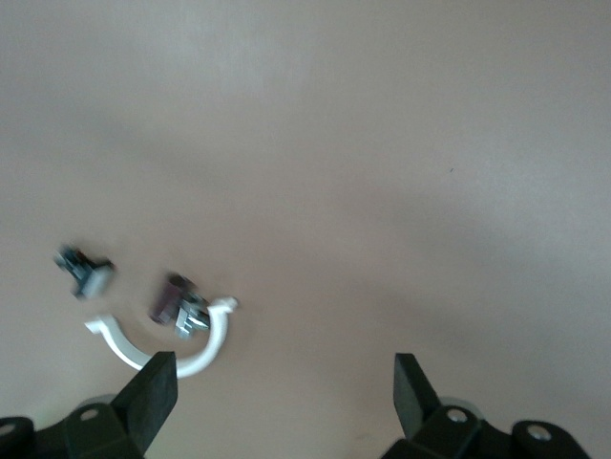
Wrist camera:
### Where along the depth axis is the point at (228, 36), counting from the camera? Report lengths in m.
That's 0.392 m.

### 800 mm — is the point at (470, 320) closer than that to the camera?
Yes

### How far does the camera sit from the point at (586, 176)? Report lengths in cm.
The camera is 40.4 cm from the point at (586, 176).

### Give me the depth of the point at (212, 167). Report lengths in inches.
The depth is 17.0 in.

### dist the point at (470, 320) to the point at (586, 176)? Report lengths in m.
It comes to 0.209 m.

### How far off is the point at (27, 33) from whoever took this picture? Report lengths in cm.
Depth: 40.6 cm.

